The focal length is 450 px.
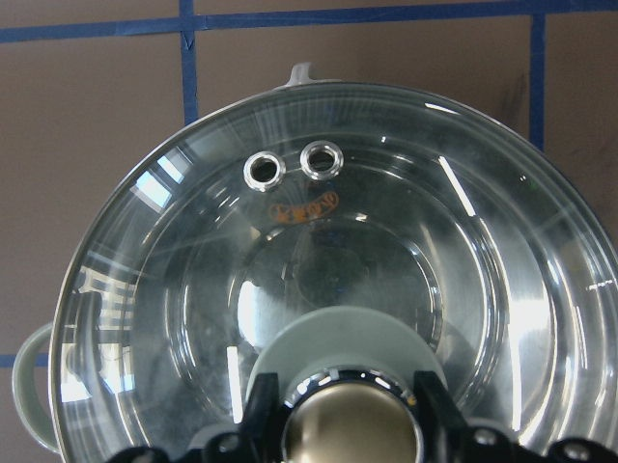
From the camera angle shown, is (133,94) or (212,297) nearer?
(212,297)

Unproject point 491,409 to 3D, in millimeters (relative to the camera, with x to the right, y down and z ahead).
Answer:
(86, 88, 217)

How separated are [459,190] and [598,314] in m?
0.08

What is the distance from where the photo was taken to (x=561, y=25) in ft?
0.99

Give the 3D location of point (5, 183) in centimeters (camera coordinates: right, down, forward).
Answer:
(-22.6, -3.3, 32.5)

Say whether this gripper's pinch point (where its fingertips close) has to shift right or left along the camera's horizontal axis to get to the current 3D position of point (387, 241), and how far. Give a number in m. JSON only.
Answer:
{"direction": "right", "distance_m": 0.025}

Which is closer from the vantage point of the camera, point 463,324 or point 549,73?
point 463,324

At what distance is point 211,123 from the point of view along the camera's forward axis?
185 mm

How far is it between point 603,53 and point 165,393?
0.35 m

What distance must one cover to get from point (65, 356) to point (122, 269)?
0.04m

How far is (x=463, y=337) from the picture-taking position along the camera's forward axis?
222 mm

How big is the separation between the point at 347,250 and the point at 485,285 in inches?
2.69

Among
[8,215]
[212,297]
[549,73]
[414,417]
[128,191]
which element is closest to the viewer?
[414,417]

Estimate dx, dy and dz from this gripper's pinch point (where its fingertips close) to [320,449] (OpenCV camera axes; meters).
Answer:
(-0.009, 0.003, -0.033)

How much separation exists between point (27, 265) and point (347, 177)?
0.861ft

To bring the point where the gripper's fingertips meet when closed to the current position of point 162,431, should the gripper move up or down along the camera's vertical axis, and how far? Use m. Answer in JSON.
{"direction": "down", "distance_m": 0.036}

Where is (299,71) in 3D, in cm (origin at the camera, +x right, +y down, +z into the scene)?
(-0.7, -7.8, 22.2)

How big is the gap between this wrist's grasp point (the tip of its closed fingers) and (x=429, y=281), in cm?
8.6

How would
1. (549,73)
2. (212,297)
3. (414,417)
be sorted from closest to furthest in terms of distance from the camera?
(414,417) → (212,297) → (549,73)

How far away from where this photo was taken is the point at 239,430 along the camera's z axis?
11.9 centimetres

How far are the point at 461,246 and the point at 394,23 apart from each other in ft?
0.58

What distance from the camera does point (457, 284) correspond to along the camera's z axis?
21.9cm

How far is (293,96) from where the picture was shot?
0.605 ft

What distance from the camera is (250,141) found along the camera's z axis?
0.642ft

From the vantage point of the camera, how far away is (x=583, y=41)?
303 mm

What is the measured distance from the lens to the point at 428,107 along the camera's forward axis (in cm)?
17.9

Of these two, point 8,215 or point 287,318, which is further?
point 8,215
